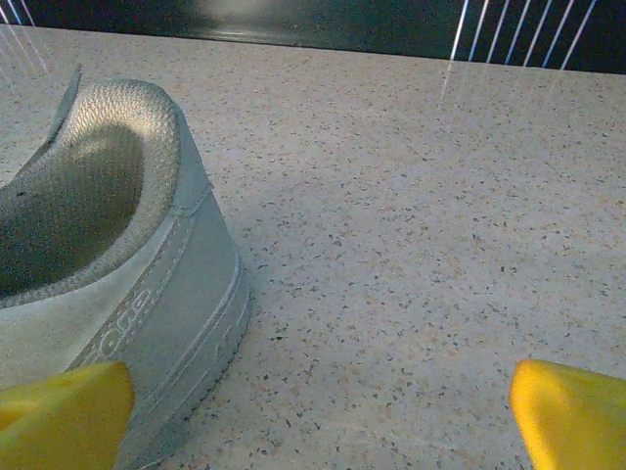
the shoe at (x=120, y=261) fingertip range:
0.06 m
